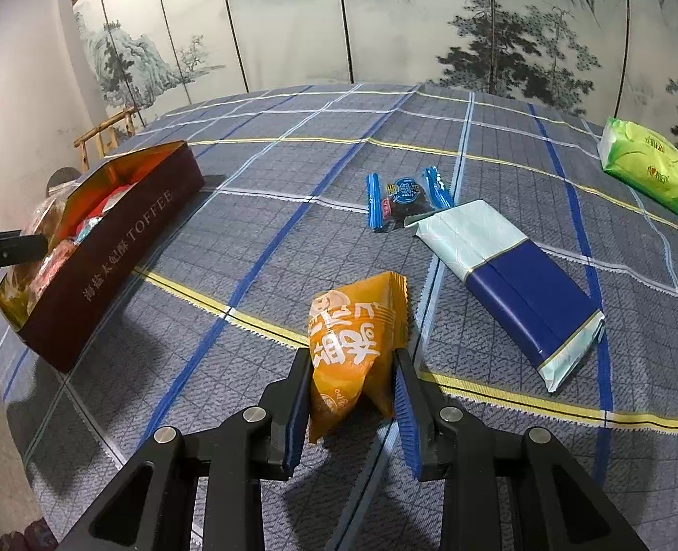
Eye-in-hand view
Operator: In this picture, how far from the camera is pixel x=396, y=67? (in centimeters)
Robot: Around 83.9 cm.
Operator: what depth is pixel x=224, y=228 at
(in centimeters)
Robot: Around 22.0 cm.
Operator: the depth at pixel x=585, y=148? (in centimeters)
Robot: Around 26.3 cm.
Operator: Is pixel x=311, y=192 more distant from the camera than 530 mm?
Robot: No.
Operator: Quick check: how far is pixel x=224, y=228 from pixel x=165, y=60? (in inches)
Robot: Around 66.3 in.
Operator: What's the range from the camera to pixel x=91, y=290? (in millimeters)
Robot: Around 167 mm.
